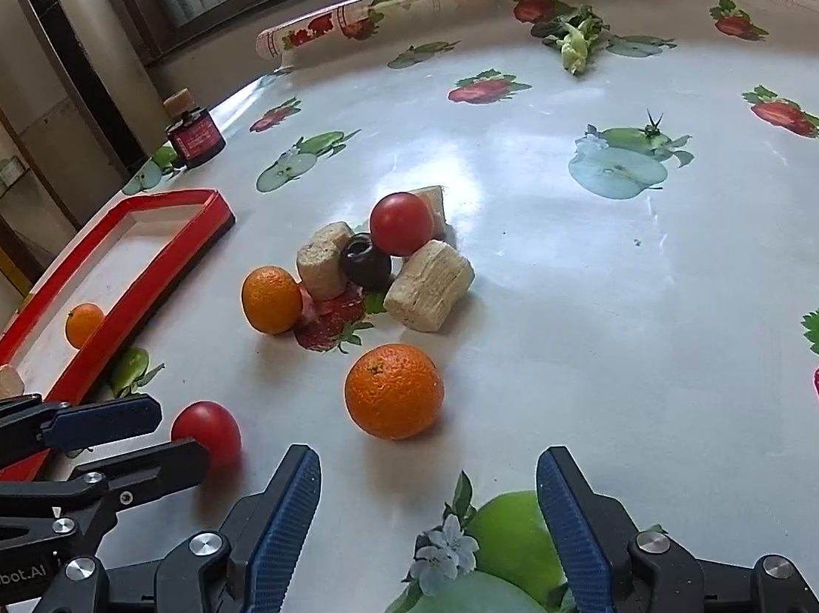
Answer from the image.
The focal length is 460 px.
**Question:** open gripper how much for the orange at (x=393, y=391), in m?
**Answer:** 0.036 m

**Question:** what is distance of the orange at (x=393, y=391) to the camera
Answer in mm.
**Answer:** 156 mm

